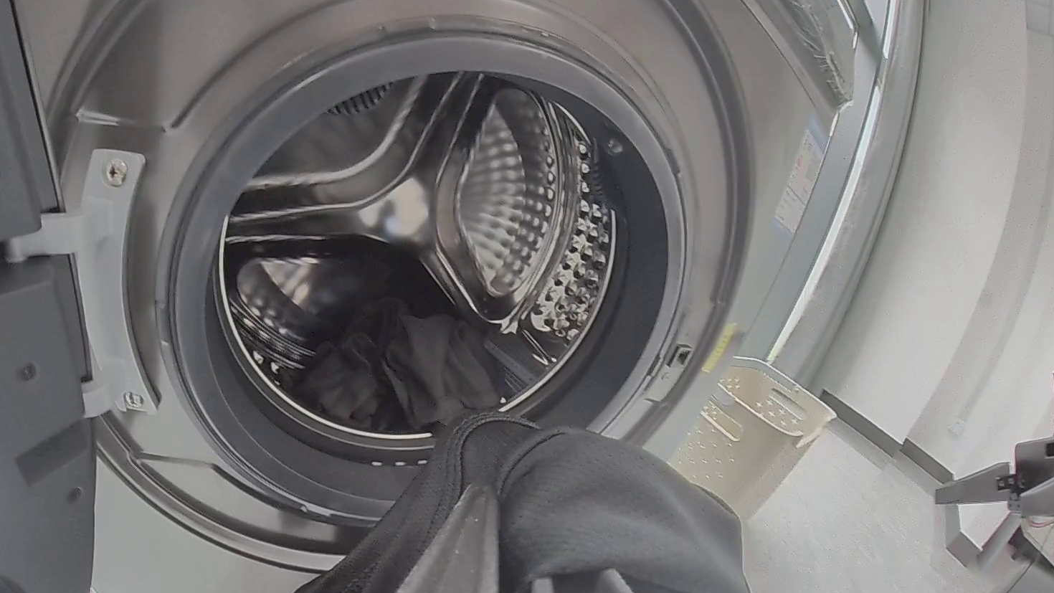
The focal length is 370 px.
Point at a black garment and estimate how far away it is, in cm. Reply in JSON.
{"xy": [401, 372], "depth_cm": 30.7}
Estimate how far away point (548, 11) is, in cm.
14.4
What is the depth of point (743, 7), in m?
0.170
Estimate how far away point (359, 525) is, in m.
0.229
